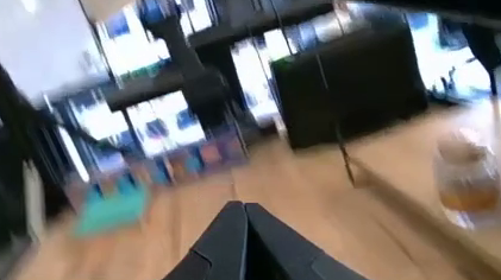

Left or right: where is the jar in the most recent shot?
Right
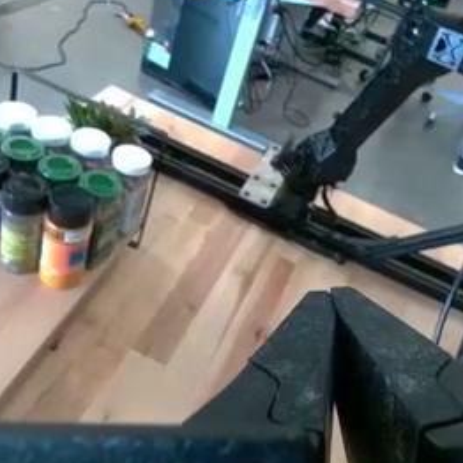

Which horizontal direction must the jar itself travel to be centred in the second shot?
Right
